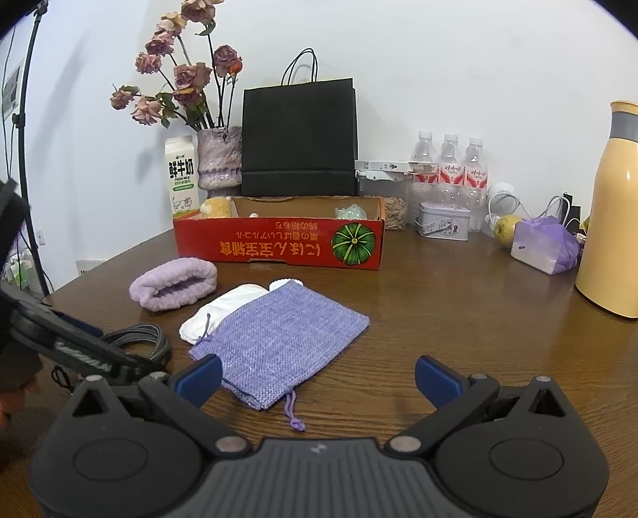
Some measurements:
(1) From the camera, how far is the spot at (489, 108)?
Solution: 531 mm
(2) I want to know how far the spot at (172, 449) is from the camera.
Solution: 49 mm
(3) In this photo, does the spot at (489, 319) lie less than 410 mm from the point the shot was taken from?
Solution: Yes
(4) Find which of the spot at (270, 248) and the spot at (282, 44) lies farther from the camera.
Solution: The spot at (282, 44)
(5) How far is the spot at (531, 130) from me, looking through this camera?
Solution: 520 mm
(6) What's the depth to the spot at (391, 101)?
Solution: 586 mm
